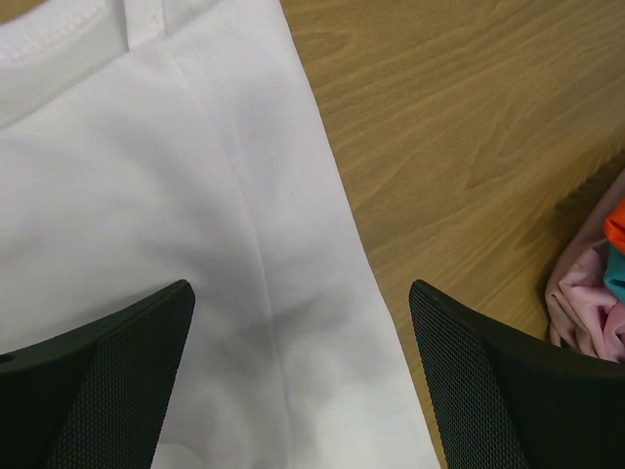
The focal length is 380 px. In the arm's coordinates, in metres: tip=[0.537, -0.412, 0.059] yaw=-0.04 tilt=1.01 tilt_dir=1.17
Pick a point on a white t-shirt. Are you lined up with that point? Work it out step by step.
White t-shirt: at (166, 155)
Where the gripper would land if it went straight down: (267, 282)
Gap right in the picture ≈ -0.045 m
Gap up in the picture ≈ 0.052 m
Picture right, in the arm's axes = (cos(yaw), sin(yaw)) = (cos(-0.04), sin(-0.04)) = (0.999, -0.040)
Picture up, in the arm's axes = (-sin(yaw), cos(yaw)) = (0.040, 0.999)
Move = gap right * picture right + gap up * picture up = -0.045 * (0.999, -0.040) + 0.052 * (0.040, 0.999) = (-0.043, 0.054) m
Target = tip + move = (0.537, -0.412) + (-0.043, 0.054) = (0.494, -0.358) m
Distance to move = sqrt((-0.043)^2 + 0.054^2) = 0.069 m
Lined up (within 0.02 m)? 0.069 >= 0.02, so no
